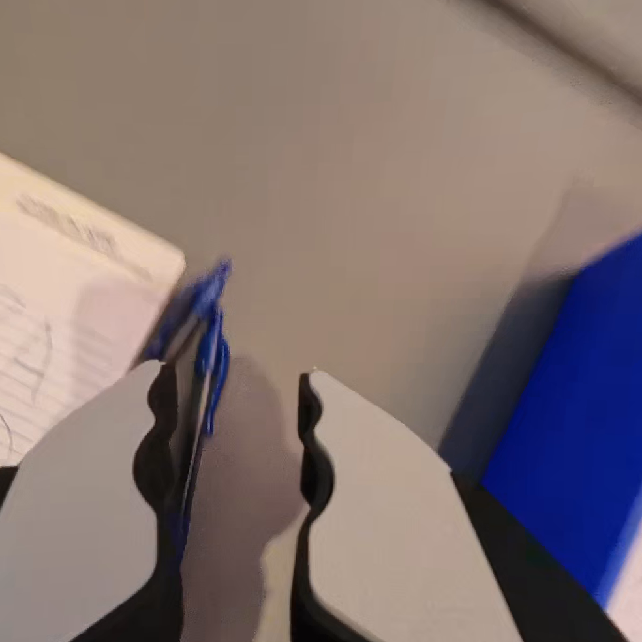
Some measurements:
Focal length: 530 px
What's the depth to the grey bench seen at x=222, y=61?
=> 26.3 centimetres
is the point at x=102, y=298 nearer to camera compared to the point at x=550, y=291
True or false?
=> true
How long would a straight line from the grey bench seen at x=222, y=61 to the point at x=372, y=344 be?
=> 14.7 centimetres
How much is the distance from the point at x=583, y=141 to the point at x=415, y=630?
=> 29.7 centimetres
